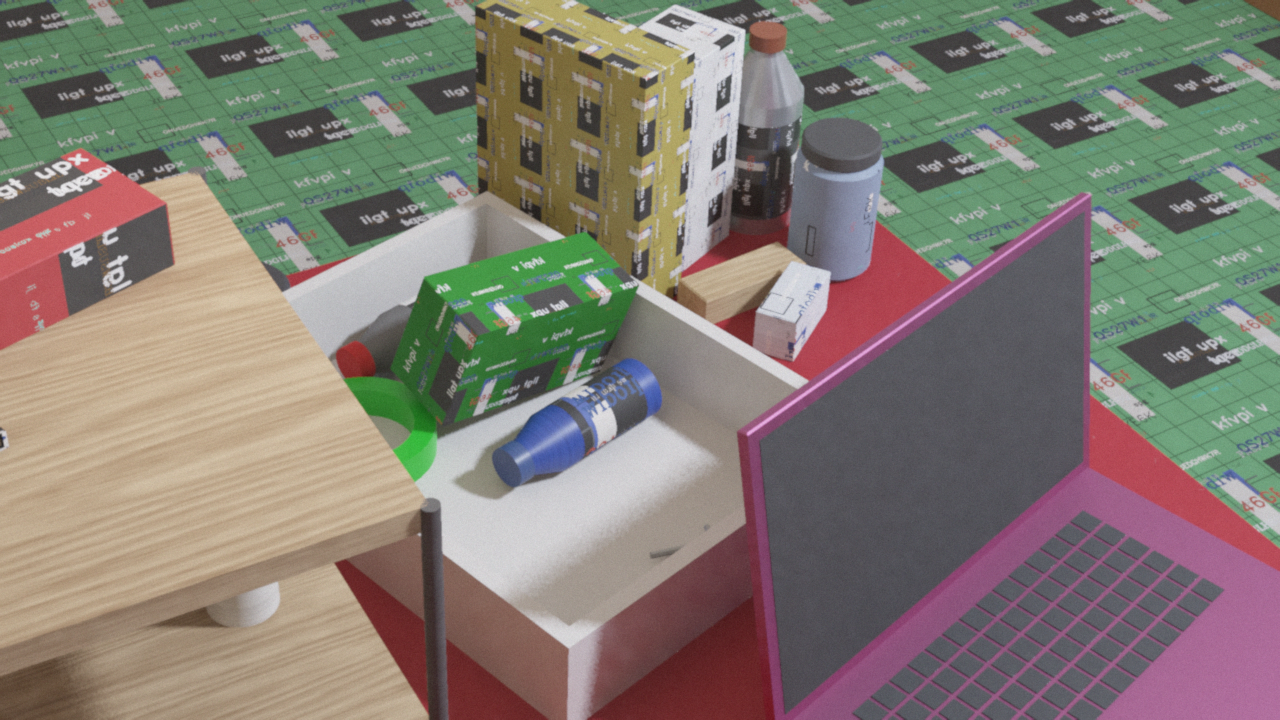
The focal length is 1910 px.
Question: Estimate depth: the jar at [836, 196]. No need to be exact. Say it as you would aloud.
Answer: One hundred fifty-one centimetres.

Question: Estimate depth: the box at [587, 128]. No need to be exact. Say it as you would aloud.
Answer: One hundred forty-four centimetres.

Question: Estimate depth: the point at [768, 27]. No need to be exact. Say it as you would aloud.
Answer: One hundred fifty-four centimetres.

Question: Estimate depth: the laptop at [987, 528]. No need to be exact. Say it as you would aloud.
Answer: One hundred twenty-nine centimetres.

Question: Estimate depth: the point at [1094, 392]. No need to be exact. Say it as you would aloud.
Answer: Three hundred centimetres.

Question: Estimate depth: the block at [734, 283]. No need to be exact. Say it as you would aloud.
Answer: One hundred fifty-two centimetres.

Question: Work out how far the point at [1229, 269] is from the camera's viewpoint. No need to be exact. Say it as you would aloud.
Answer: Three hundred twenty-nine centimetres.

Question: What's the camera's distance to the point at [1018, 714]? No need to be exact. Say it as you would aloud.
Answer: One hundred nineteen centimetres.

